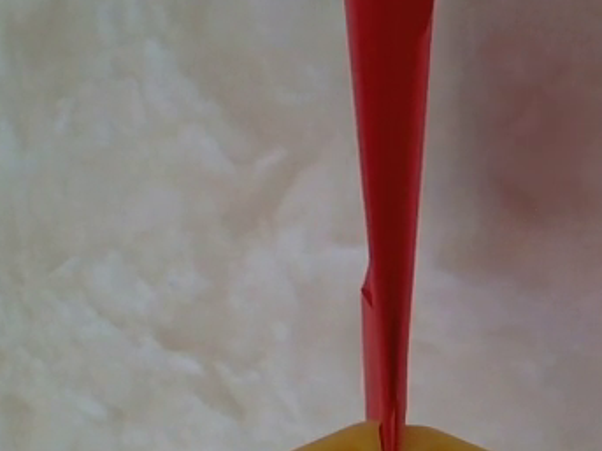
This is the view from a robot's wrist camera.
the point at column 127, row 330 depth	285 mm
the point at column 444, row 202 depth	183 mm
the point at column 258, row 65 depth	223 mm
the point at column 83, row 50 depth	285 mm
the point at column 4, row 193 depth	338 mm
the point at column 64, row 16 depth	290 mm
